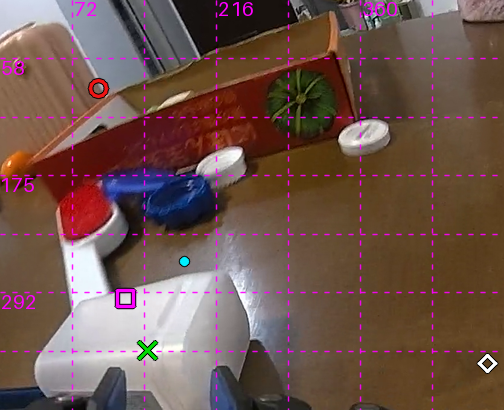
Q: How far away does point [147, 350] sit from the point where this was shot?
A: Approximately 13.8 centimetres
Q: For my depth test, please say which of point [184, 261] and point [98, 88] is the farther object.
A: Point [98, 88]
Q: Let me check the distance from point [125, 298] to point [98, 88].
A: Approximately 71.5 centimetres
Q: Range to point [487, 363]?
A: Approximately 15.0 centimetres
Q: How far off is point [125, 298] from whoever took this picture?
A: Approximately 17.1 centimetres
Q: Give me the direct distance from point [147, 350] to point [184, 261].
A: Approximately 15.5 centimetres
